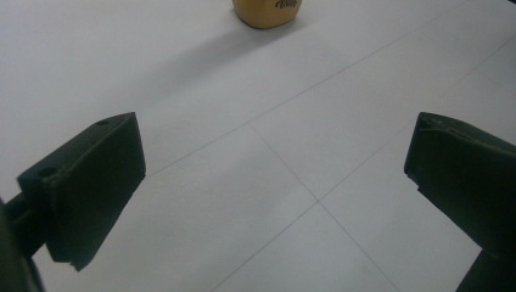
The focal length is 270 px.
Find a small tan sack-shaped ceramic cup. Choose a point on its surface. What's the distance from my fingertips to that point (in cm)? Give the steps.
Where the fingertips would meet: at (269, 134), depth ≈ 10.8 cm
Small tan sack-shaped ceramic cup: at (264, 13), depth ≈ 29.8 cm
Ahead = object depth − fingertip depth = 29.8 − 10.8 = 19.0 cm
Right of the fingertips ≈ 0.3 cm
Down from the fingertips ≈ -14.5 cm
Total distance = √(ahead² + right² + down²) = √(19.0² + 0.3² + (-14.5)²) = 23.9 cm
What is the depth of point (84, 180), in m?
0.061
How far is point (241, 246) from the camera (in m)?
0.184
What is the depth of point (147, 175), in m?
0.201
